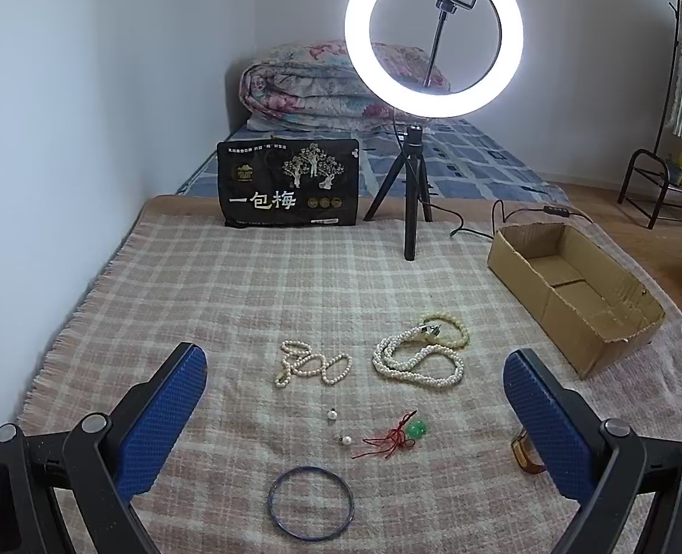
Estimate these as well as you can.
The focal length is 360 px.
**depth of the surface at (312, 207)
In metres, please.**
About 0.589 m from the camera.

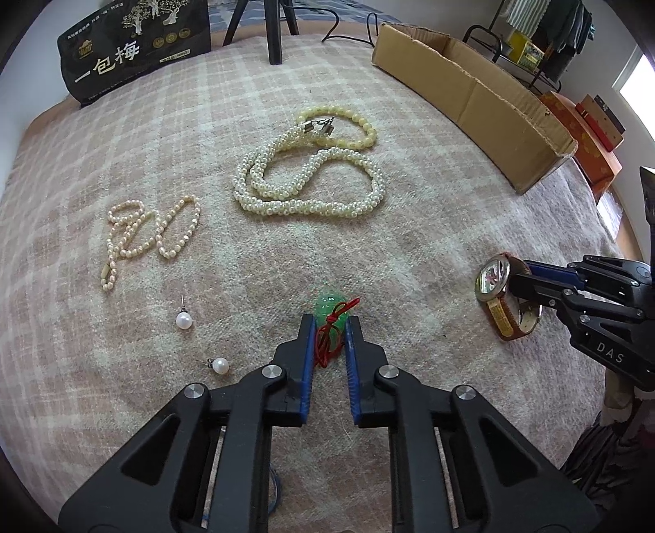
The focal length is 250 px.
**depth of the surface at (347, 221)
In metres, please.**
About 0.150 m from the camera.

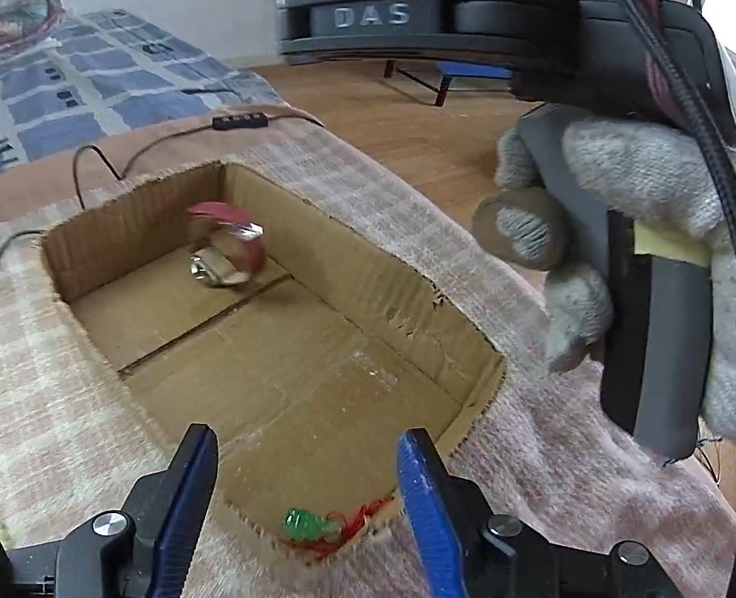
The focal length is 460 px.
**depth of the surface at (225, 1)
In metres, please.**
About 1.338 m from the camera.

